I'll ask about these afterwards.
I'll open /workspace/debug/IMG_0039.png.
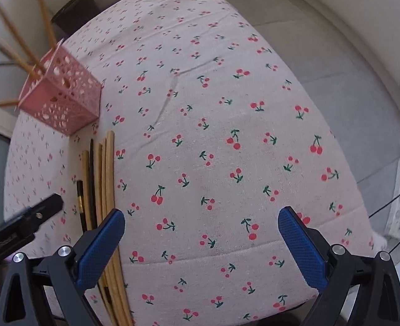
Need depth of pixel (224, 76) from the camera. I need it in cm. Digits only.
18.9
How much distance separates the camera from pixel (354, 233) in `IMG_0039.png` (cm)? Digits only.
11.7
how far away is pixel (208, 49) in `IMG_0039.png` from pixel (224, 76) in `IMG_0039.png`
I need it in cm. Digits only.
5.3
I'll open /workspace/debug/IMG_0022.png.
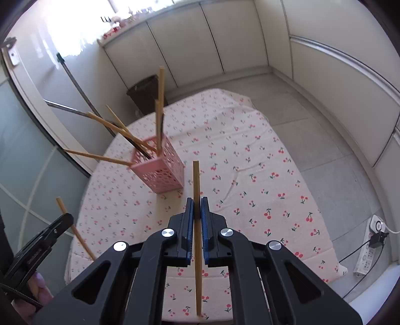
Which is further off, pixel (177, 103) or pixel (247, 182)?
pixel (177, 103)
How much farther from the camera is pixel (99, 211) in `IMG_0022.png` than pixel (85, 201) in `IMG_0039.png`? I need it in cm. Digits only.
17.1
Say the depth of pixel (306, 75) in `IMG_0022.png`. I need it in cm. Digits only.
57.8
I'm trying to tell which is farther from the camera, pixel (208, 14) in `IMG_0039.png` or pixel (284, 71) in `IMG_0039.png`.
pixel (208, 14) in `IMG_0039.png`
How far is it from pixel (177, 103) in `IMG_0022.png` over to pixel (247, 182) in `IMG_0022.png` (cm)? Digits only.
43.1
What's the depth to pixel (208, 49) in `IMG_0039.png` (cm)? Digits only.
20.7
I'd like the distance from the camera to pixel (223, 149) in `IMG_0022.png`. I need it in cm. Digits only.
34.7
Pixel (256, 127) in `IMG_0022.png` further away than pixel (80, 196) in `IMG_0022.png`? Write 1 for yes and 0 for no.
0
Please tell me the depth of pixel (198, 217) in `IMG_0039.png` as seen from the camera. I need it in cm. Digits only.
15.9
